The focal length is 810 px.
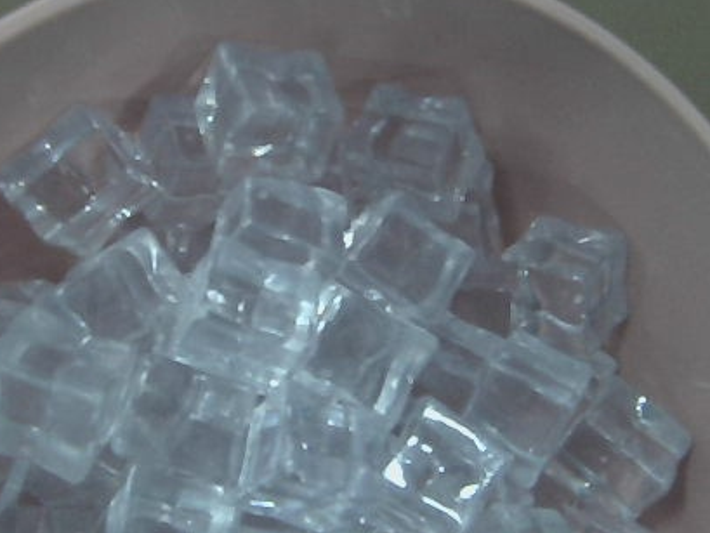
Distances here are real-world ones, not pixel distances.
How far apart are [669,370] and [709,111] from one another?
12.1cm

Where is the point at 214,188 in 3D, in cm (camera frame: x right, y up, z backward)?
(-2.9, 1.6, -16.6)

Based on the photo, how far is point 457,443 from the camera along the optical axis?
0.571ft

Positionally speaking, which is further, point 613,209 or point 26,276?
point 613,209

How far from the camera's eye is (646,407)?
194 mm

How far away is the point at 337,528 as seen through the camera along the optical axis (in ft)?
0.531

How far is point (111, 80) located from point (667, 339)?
0.135 m

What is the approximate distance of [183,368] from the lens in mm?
154

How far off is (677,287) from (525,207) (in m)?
0.038

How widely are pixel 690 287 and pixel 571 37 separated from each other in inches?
2.52

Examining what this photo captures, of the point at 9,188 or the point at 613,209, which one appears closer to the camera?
the point at 9,188

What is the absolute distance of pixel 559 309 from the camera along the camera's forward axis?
0.192 meters

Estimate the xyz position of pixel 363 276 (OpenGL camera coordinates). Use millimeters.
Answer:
(2, -2, -172)

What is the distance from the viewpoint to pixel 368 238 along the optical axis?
0.568ft

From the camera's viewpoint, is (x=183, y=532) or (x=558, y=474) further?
(x=558, y=474)

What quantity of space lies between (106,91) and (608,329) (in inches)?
4.93

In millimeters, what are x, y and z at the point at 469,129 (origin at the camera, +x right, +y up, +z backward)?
(25, 30, -178)

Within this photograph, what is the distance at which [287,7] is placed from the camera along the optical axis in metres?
0.147

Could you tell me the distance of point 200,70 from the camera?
16.0cm

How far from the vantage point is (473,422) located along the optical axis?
180 millimetres

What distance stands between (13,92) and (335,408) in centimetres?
8.6
